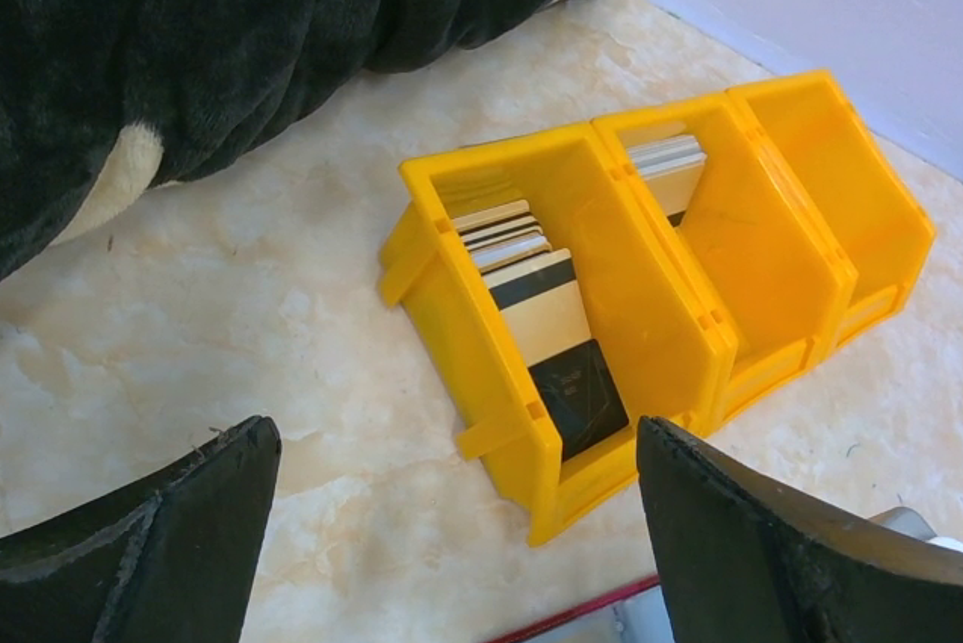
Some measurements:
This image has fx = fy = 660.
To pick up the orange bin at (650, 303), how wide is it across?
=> Probably around 19.1 cm.
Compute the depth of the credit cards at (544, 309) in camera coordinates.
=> Somewhere near 35.5 cm.
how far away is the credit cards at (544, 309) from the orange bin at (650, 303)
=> approx 5.5 cm
